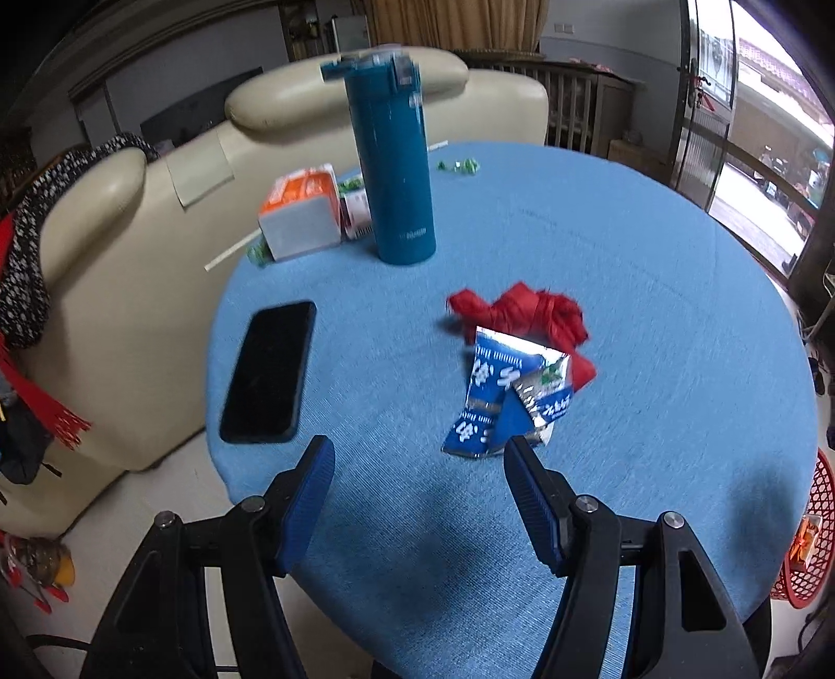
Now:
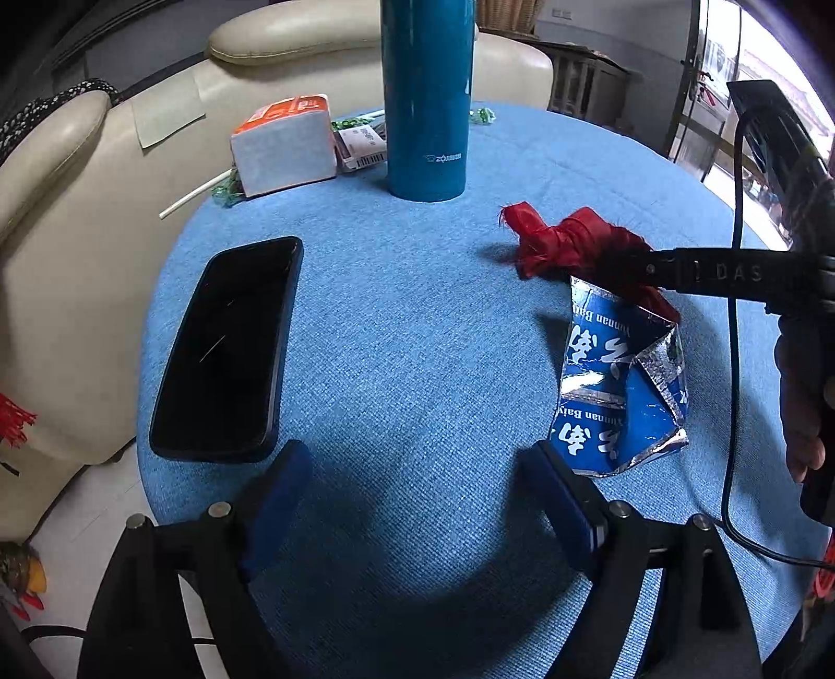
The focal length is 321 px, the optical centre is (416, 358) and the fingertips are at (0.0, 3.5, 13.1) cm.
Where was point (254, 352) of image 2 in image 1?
[285, 380]
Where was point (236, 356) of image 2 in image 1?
[274, 383]
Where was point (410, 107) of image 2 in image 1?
[383, 194]
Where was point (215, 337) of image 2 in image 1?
[260, 371]
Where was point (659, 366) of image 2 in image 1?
[530, 388]
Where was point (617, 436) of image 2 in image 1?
[491, 432]
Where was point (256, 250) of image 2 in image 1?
[284, 309]
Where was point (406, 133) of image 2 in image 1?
[383, 214]
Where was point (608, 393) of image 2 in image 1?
[497, 404]
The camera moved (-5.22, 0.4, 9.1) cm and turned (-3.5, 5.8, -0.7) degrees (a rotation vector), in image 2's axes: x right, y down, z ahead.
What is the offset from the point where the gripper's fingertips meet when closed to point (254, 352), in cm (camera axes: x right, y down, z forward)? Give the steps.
In image 1: (285, 380)
Lens distortion: small
With the camera's turn undone = (285, 380) rotated by (3.5, -5.8, 0.7) degrees = (246, 359)
Parallax in x = 246 − 254 = -8 px, too small to triangulate
Estimated depth ≈ 13.9 cm
Right of the camera ≈ -7.7 cm
Down from the camera ≈ -0.3 cm
From the fingertips = (right, down, depth) − fingertips = (-7.7, -0.3, 13.9) − (0.0, 3.5, 13.1) = (-7.7, -3.8, 0.8) cm
Between the fingers? no
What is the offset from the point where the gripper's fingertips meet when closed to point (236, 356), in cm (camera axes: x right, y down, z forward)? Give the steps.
In image 1: (274, 383)
Lens distortion: too large to triangulate
Estimated depth ≈ 13.7 cm
Right of the camera ≈ -8.6 cm
Down from the camera ≈ -0.1 cm
From the fingertips = (right, down, depth) − fingertips = (-8.6, -0.1, 13.7) − (0.0, 3.5, 13.1) = (-8.6, -3.6, 0.6) cm
Between the fingers? no
